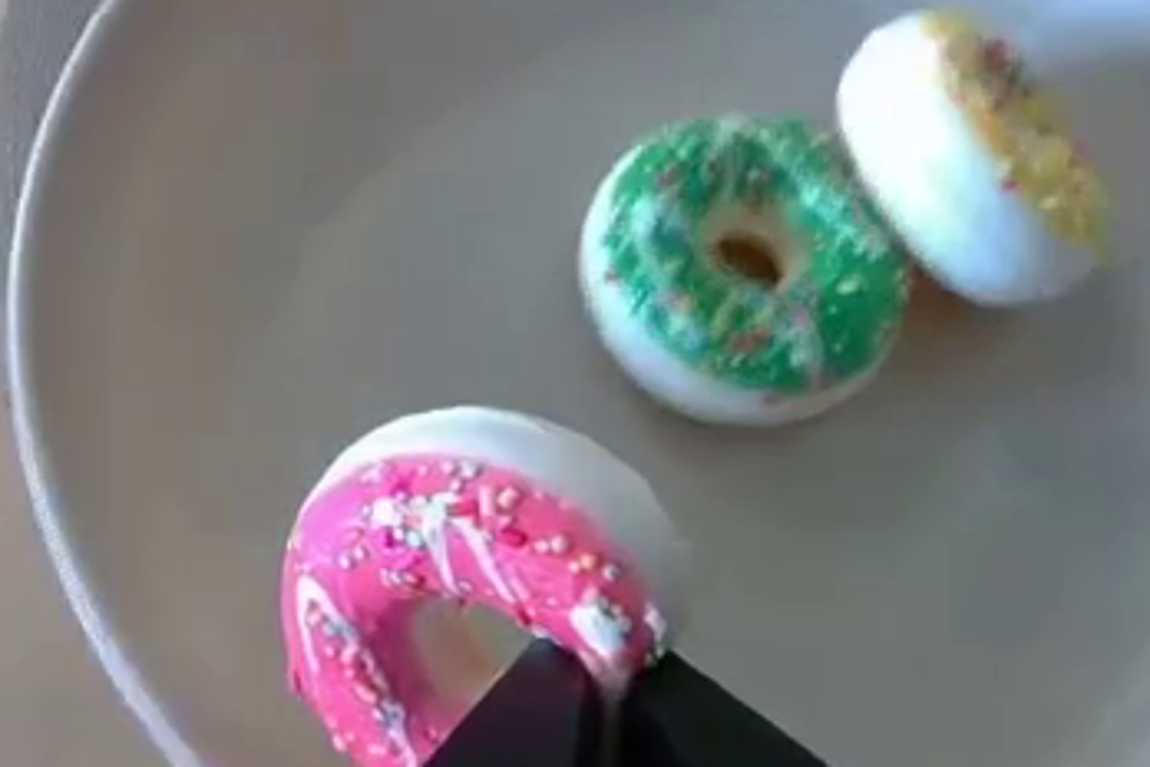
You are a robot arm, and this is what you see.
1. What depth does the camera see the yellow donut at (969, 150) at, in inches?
5.9 inches.
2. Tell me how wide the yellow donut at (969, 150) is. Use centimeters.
4.7 centimeters.
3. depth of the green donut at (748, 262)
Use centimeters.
15.9 centimeters.
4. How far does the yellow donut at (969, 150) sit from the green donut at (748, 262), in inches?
1.3 inches.
